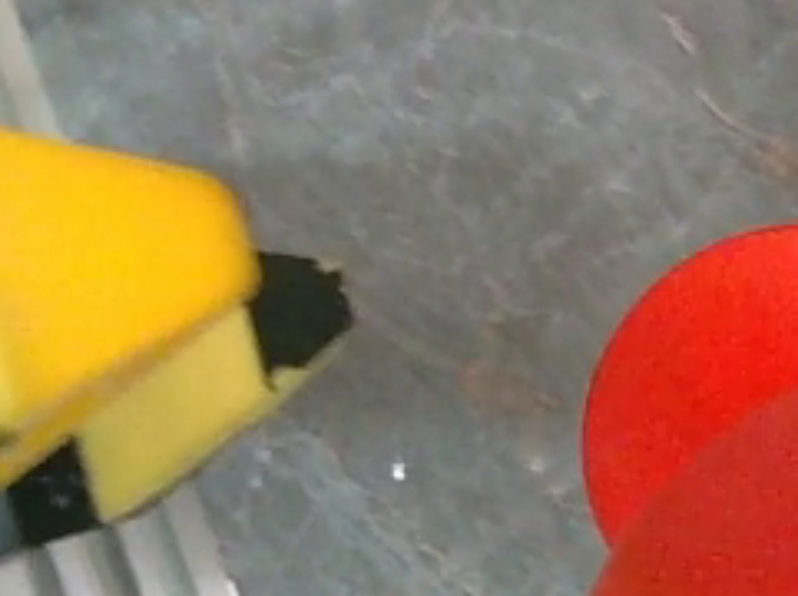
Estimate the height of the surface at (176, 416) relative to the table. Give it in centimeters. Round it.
12 centimetres
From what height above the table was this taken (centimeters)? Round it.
34 centimetres
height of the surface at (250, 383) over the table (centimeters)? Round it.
11 centimetres
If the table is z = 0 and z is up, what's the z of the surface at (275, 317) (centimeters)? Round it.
11 centimetres
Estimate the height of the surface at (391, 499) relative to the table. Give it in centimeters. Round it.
0 centimetres
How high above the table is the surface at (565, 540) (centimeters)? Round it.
0 centimetres
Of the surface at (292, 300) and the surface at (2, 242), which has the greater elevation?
the surface at (2, 242)
